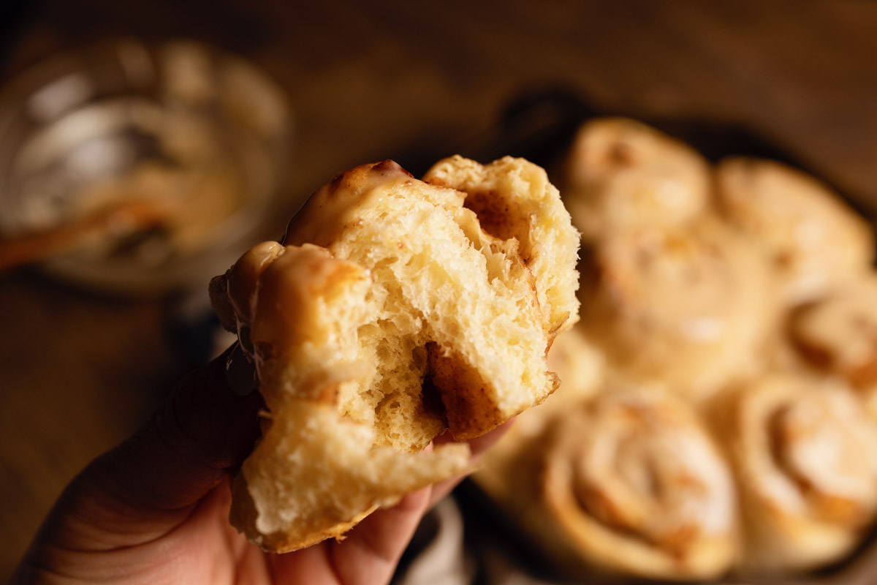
camera-to-glazed cinnamon roll near (678,306) distance - 15.6 inches
the glazed cinnamon roll near (678,306) est. width - 3.1 inches
